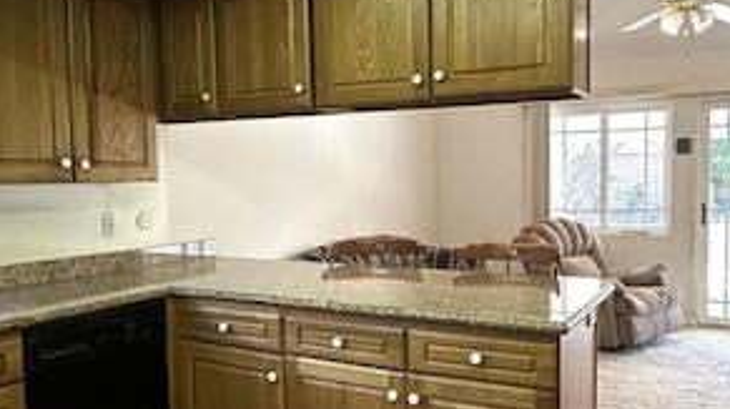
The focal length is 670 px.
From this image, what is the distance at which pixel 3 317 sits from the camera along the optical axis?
7.25ft

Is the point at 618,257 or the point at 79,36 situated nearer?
the point at 79,36

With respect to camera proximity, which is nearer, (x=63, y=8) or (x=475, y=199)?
(x=63, y=8)

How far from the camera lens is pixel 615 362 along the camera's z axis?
4560mm

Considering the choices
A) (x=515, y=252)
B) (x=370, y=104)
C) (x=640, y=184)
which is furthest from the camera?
(x=640, y=184)

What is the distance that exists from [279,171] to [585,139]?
3176mm

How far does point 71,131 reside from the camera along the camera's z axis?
280cm

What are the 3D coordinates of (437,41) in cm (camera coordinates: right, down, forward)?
(27, -59, 245)

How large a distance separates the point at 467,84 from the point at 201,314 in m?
1.37

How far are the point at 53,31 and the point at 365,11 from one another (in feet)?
4.06

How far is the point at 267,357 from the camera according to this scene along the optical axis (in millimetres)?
2533

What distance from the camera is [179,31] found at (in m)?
3.12

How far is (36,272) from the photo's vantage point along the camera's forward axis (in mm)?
2904

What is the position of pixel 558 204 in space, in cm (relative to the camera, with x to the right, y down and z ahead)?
(186, 1, 637)

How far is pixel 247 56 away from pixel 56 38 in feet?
2.43

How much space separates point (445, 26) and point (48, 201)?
6.08 ft

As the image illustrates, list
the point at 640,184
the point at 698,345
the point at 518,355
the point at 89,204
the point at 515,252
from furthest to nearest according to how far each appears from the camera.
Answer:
1. the point at 640,184
2. the point at 698,345
3. the point at 515,252
4. the point at 89,204
5. the point at 518,355

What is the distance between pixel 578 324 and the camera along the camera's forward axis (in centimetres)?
213

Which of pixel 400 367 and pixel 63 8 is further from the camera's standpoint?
pixel 63 8

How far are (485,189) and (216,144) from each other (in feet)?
11.5

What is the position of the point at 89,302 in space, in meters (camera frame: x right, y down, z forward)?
(-0.98, 0.35, 2.46)

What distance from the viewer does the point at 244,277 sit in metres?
2.92

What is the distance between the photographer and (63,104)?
277 cm
